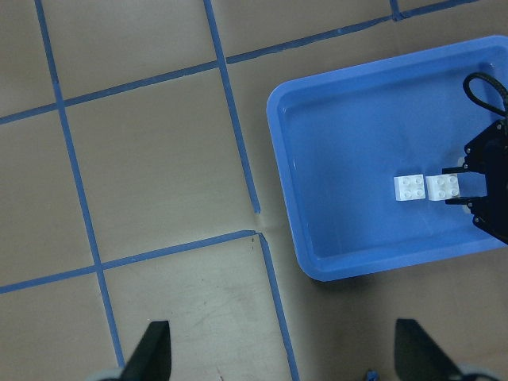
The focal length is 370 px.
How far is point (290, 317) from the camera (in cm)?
51.3
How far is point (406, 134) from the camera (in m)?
0.500
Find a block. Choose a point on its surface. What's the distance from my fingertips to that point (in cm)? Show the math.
Where the fingertips would meet: pixel (284, 323), depth ≈ 16.0 cm
Block: pixel (409, 188), depth ≈ 48.0 cm
Forward = object depth - fingertip depth = 48.0 - 16.0 = 32.0 cm
Right of the fingertips ≈ 18.8 cm
Down from the fingertips ≈ -6.0 cm
Straight-line distance = √(forward² + right² + down²) = √(32.0² + 18.8² + (-6.0)²) = 37.6 cm
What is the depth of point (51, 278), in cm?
53.4
